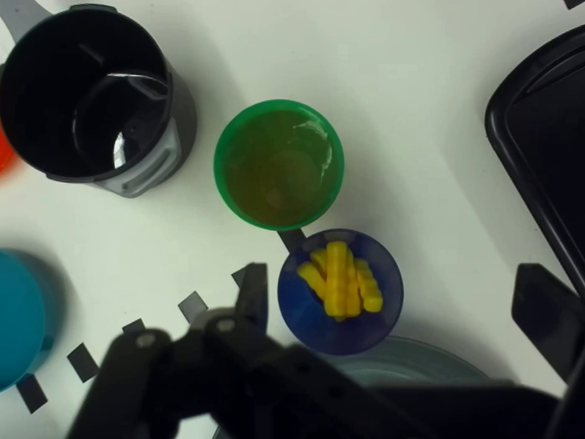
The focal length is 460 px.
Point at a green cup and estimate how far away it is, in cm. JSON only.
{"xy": [280, 163], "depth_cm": 35.1}
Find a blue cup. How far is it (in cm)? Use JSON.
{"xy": [330, 334], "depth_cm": 30.2}
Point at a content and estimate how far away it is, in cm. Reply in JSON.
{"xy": [337, 278], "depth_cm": 30.7}
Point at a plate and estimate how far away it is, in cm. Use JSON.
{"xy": [417, 362], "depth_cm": 31.8}
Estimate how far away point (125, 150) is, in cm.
36.8
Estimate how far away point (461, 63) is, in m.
0.353
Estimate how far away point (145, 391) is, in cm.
9.1
